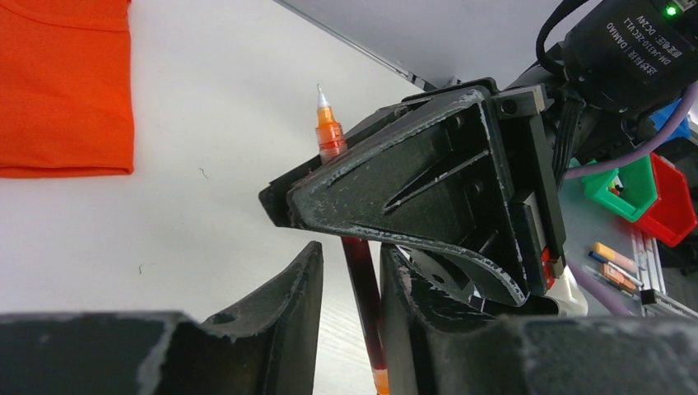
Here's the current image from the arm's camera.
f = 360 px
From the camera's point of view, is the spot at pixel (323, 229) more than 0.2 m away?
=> Nope
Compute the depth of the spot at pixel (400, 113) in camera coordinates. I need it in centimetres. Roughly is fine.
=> 16 cm
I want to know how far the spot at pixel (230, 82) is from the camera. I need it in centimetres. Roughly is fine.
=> 52 cm
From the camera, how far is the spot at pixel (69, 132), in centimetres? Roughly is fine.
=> 39 cm
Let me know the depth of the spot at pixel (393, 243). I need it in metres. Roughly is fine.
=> 0.13 m
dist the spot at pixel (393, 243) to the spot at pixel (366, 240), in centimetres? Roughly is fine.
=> 1 cm
